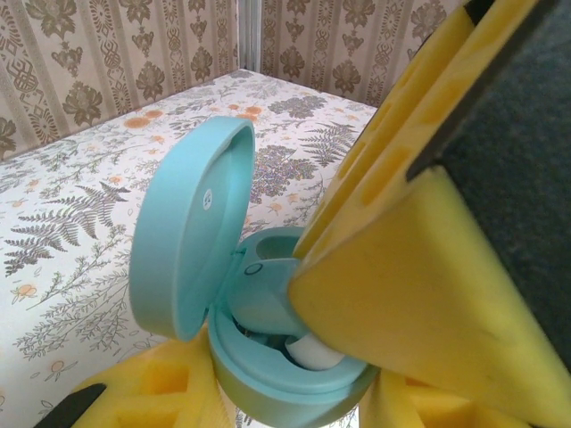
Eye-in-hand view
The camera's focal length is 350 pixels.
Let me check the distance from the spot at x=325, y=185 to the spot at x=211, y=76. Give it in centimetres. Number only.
48.6
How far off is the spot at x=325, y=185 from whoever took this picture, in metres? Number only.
0.477
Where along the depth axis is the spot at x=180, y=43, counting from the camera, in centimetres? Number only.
68.9
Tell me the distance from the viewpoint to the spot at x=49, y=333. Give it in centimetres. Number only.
28.5
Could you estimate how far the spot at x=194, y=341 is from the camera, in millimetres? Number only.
73
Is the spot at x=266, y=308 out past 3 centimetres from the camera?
Yes.
